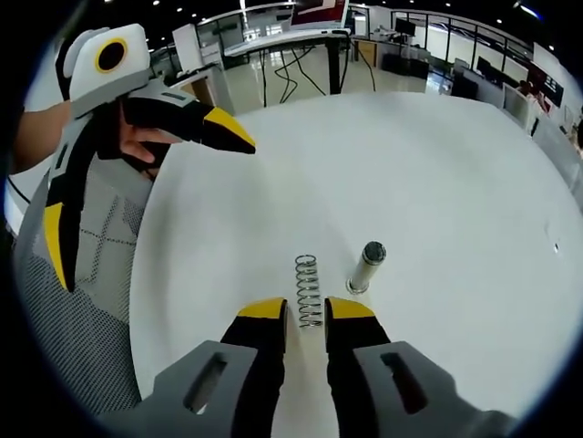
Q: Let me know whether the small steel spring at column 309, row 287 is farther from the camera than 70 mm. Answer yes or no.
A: yes
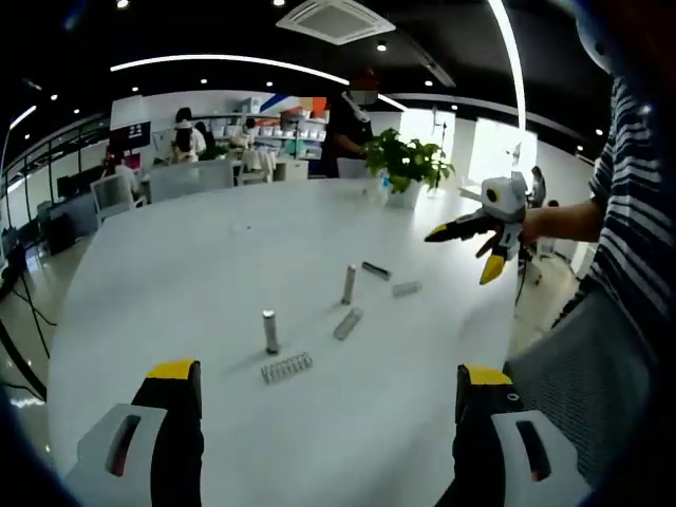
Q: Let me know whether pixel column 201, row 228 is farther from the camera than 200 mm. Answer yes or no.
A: yes
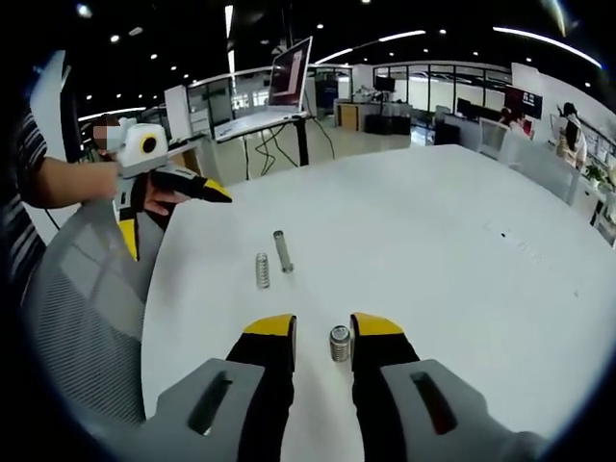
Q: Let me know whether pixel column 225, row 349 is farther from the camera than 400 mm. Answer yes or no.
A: no
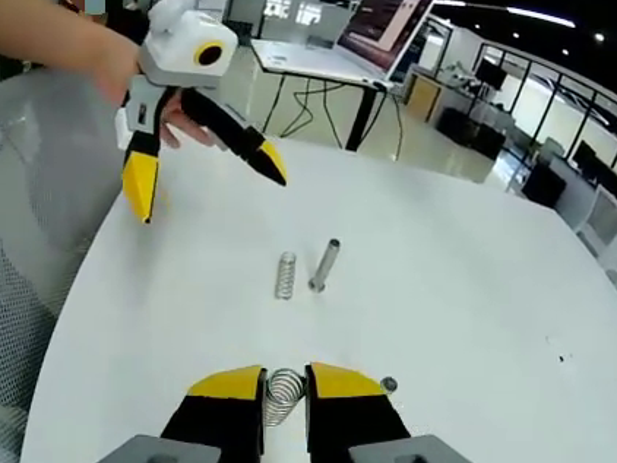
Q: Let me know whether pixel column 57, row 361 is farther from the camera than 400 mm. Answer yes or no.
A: no
